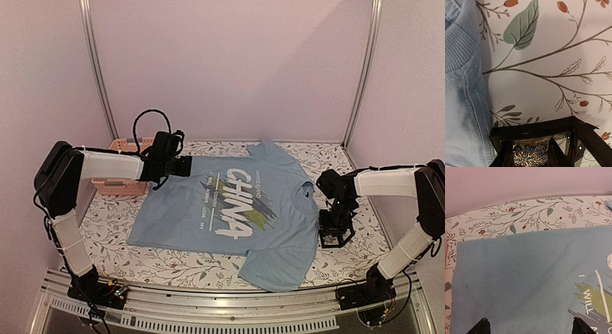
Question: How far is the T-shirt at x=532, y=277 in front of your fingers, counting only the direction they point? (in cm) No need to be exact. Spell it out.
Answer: thirteen centimetres

